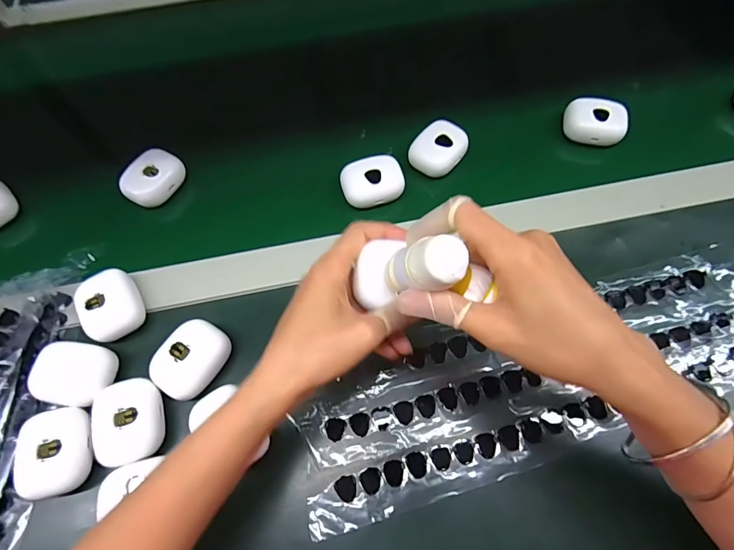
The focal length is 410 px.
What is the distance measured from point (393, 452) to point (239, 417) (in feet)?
0.472

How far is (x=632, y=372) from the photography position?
0.186 m

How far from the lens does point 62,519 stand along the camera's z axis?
30.7 cm

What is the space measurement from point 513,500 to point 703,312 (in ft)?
0.733

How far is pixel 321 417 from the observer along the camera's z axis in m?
0.316

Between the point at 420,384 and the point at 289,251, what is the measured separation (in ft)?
0.572

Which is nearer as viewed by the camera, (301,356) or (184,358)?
(301,356)

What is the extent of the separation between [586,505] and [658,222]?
257mm

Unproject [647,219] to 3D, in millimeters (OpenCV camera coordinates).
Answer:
(260, -51, 378)

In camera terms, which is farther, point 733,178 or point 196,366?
point 733,178

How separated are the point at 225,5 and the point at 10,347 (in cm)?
59.8

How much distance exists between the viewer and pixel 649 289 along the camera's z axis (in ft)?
1.160

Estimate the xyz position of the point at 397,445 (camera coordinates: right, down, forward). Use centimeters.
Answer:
(2.3, 12.8, 30.7)

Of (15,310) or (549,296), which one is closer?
(549,296)

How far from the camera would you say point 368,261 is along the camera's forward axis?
25.5cm

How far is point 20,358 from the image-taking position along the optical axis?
0.320 meters

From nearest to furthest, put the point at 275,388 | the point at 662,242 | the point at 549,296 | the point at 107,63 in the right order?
the point at 549,296 < the point at 275,388 < the point at 662,242 < the point at 107,63

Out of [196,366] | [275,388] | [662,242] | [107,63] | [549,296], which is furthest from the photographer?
[107,63]

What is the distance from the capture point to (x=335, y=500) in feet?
0.959

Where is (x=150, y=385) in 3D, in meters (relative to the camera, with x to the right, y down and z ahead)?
(-0.164, 0.084, 0.309)

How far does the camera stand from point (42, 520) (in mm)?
297

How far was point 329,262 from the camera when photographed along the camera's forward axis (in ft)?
0.788

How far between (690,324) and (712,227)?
99 millimetres
